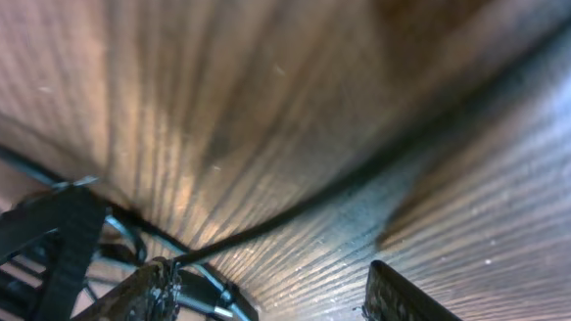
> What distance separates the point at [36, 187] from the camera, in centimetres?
15.7 cm
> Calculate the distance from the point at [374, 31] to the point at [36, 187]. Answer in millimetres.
180 mm
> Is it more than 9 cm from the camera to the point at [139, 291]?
No
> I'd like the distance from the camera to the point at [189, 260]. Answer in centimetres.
15.2 cm
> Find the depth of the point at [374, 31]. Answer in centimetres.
5.2 cm
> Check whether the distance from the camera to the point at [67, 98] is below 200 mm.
Yes
